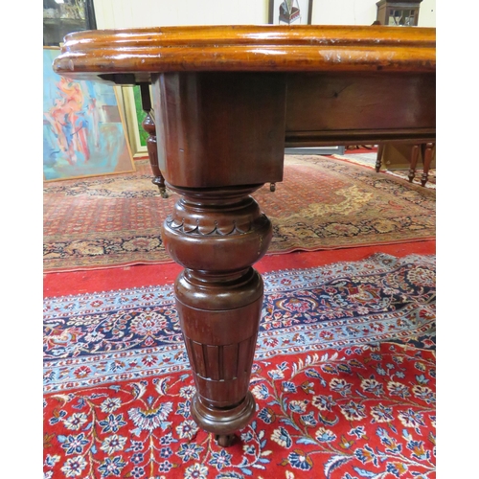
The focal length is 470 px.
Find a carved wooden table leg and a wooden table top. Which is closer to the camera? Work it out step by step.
Carved wooden table leg: pixel (218, 224), depth ≈ 93.8 cm
Wooden table top: pixel (243, 51), depth ≈ 72.4 cm
Compare the depths: 72.4 < 93.8
Answer: wooden table top
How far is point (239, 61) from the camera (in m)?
0.72
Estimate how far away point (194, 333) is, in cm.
105.9
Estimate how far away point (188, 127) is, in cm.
84.8
